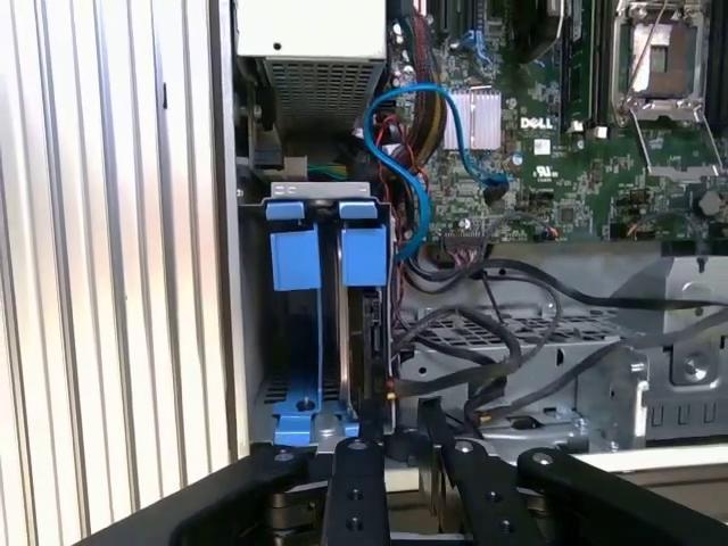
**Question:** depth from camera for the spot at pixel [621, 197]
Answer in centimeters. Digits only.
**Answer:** 36.4

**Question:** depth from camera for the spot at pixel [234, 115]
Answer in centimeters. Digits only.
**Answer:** 19.0

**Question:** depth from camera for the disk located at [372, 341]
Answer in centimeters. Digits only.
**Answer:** 21.5

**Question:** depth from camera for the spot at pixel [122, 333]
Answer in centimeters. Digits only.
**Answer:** 34.6

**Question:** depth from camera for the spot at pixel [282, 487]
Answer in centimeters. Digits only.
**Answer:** 9.8

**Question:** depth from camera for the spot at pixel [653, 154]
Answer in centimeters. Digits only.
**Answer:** 36.3

